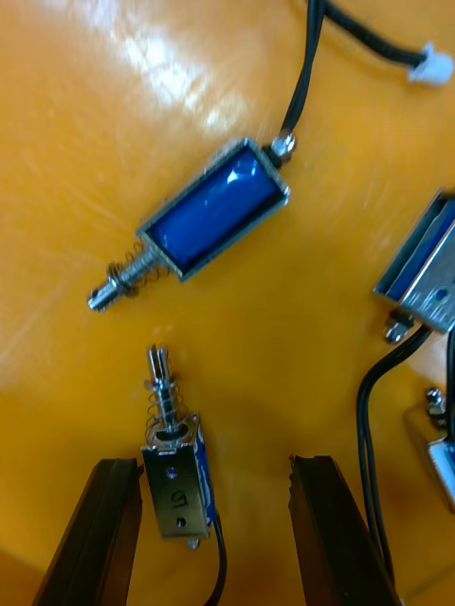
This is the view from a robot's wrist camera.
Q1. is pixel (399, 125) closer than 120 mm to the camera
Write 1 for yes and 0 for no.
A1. 1

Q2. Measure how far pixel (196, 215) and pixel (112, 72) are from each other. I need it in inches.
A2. 1.5

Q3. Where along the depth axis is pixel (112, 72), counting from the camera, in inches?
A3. 3.2

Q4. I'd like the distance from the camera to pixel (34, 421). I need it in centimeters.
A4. 10.5

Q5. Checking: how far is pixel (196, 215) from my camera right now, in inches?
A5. 3.0

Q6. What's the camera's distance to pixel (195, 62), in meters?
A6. 0.081

